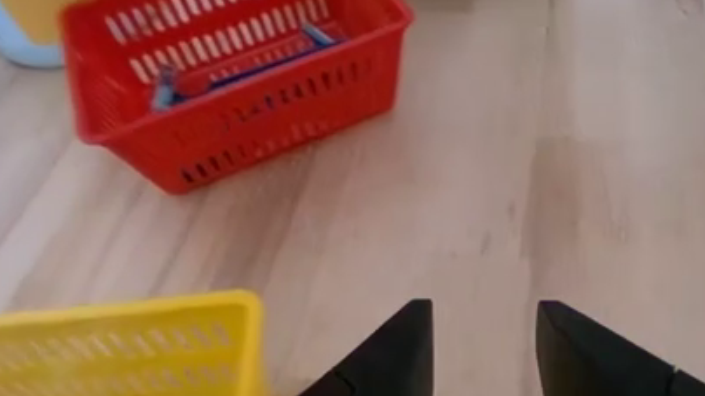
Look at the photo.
the small yellow bin at (149, 365) alignment move from the gripper's centerline - left by 0.111m / down by 0.056m
forward reach from fingertips to the small yellow bin at (149, 365) - 0.072m
